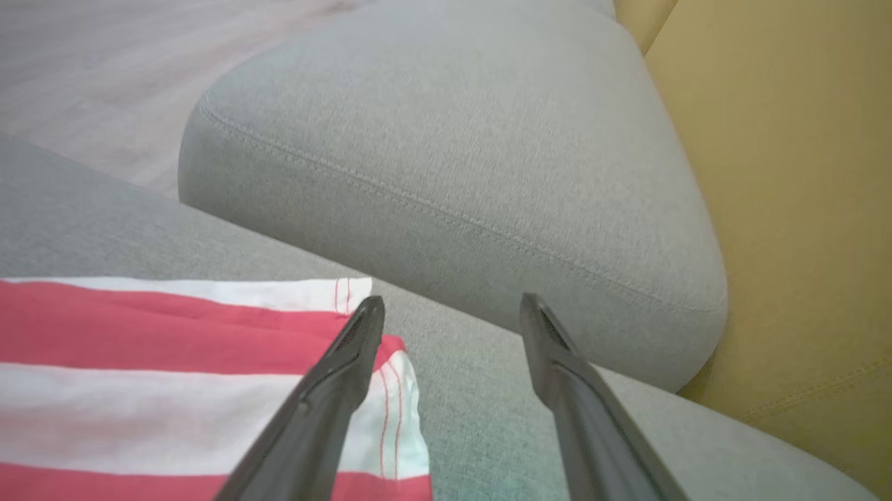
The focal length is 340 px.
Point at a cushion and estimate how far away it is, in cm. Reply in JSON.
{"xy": [452, 153], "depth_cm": 29.7}
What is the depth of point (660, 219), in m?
0.332
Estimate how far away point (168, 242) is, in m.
0.164
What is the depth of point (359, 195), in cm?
28.3
